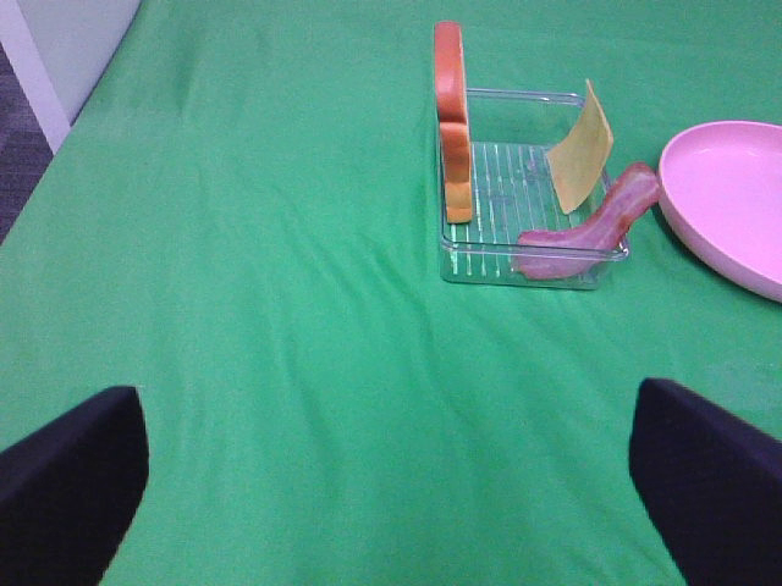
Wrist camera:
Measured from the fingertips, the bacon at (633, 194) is 36.4 cm away.
